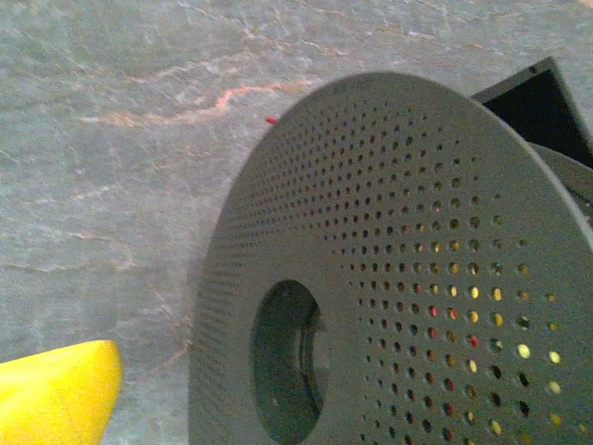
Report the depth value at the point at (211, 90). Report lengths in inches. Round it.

11 in

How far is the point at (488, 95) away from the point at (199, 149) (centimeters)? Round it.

23 cm

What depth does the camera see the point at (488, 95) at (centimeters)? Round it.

28 cm

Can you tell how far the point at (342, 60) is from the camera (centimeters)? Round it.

33 cm

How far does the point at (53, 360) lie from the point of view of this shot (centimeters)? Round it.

8 cm

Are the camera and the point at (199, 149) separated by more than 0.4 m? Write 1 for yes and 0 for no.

0

